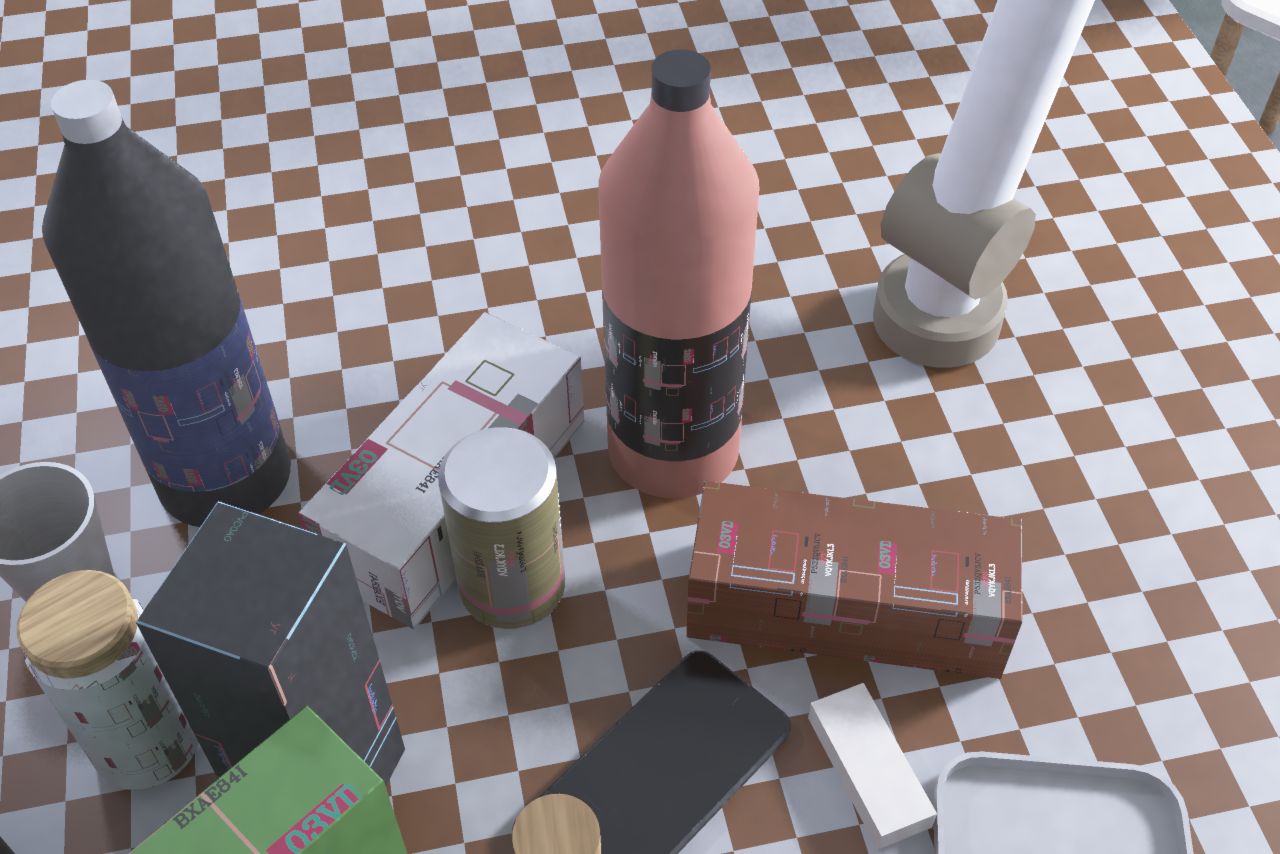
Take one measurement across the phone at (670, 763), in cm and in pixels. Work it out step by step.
Actual size: about 7.7 cm
Edges: (623, 716), (717, 810)
Size in pixels = sqrt((717 - 623)^2 + (810 - 716)^2) = 133 px
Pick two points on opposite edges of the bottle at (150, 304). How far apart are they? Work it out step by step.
Actual size: about 8.6 cm
Edges: (85, 334), (230, 269)
Size in pixels = sqrt((230 - 85)^2 + (334 - 269)^2) = 159 px
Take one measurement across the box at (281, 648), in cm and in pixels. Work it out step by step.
Actual size: about 9.8 cm
Edges: (167, 682), (368, 624)
Size in pixels = sqrt((368 - 167)^2 + (682 - 624)^2) = 209 px
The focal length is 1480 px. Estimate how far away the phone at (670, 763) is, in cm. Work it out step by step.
Distance from the camera = focal length * actual size / size in pixels = 1480 * 7.7 / 133 = 85.7 cm
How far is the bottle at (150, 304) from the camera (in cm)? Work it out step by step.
Distance from the camera = focal length * actual size / size in pixels = 1480 * 8.6 / 159 = 80.1 cm
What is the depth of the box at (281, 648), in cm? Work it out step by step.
Distance from the camera = focal length * actual size / size in pixels = 1480 * 9.8 / 209 = 69.4 cm
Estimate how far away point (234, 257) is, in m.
1.103
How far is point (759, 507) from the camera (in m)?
0.877
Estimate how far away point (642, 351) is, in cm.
85.7
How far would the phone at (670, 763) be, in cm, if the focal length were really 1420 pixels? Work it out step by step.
Distance from the camera = focal length * actual size / size in pixels = 1420 * 7.7 / 133 = 82.2 cm
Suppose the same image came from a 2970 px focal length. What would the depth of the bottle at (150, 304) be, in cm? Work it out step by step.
Distance from the camera = focal length * actual size / size in pixels = 2970 * 8.6 / 159 = 160.6 cm
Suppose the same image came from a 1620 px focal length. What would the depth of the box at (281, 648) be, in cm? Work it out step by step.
Distance from the camera = focal length * actual size / size in pixels = 1620 * 9.8 / 209 = 76.0 cm
